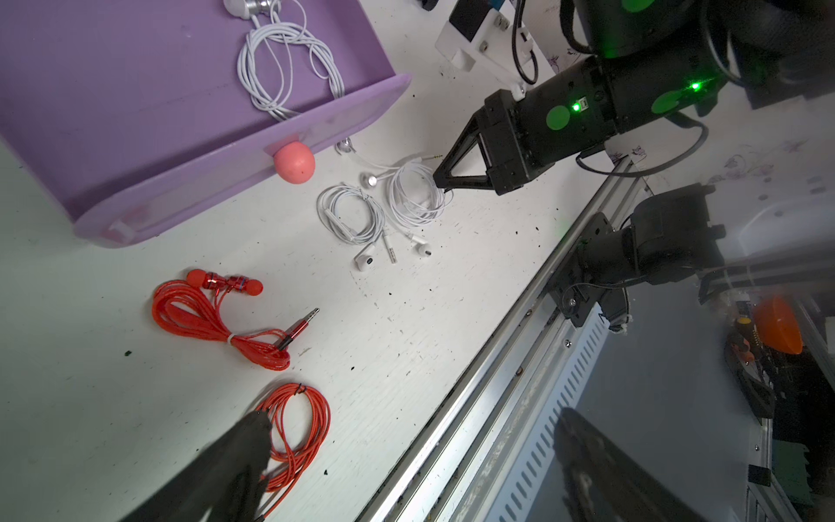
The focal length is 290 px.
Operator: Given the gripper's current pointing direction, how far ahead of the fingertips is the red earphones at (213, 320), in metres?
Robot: about 0.101 metres
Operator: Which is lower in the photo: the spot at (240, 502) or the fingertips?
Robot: the spot at (240, 502)
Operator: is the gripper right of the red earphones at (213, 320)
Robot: yes
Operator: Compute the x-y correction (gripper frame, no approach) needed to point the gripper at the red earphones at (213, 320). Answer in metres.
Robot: 0.139 metres left; 0.041 metres down
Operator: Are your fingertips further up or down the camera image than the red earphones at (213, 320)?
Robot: down
